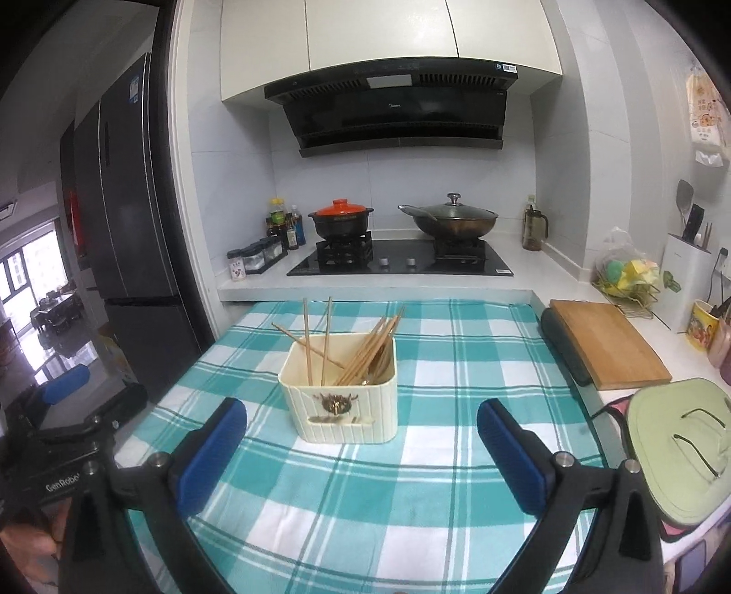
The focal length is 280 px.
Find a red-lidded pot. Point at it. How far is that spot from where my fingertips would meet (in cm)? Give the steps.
Where the fingertips would meet: at (362, 393), depth ≈ 12.9 cm
Red-lidded pot: at (343, 219), depth ≈ 93.9 cm
Ahead = object depth - fingertip depth = 93.9 - 12.9 = 81.0 cm
Right of the fingertips ≈ -5.9 cm
Down from the fingertips ≈ -37.3 cm
Straight-line distance = sqrt(ahead^2 + right^2 + down^2) = sqrt(81.0^2 + (-5.9)^2 + (-37.3)^2) = 89.4 cm
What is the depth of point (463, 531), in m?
0.248
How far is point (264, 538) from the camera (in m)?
0.256
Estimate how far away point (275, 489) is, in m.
0.326
